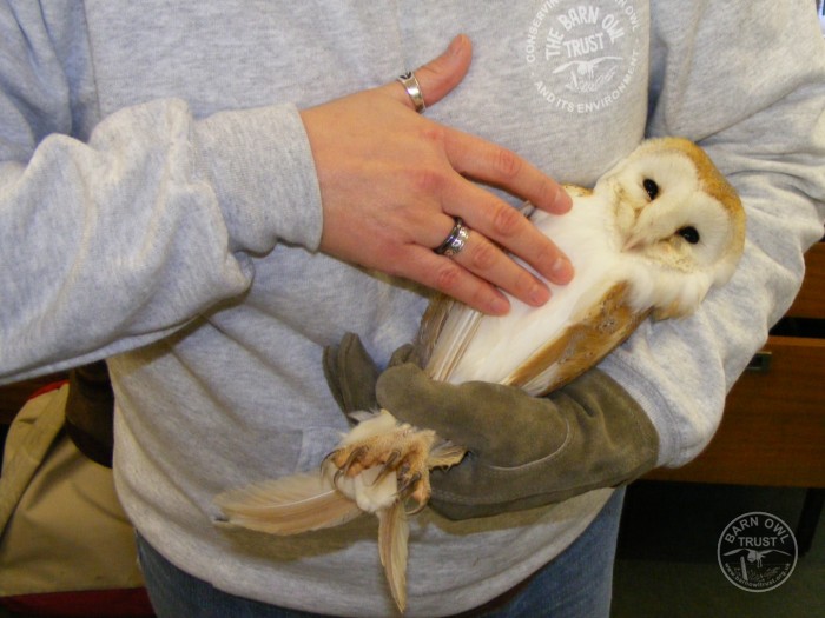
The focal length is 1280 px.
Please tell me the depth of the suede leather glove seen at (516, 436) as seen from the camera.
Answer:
about 71.7 centimetres
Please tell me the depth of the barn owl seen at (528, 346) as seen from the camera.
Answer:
about 76.7 centimetres
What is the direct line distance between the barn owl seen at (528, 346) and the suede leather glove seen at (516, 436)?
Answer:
about 7.1 centimetres
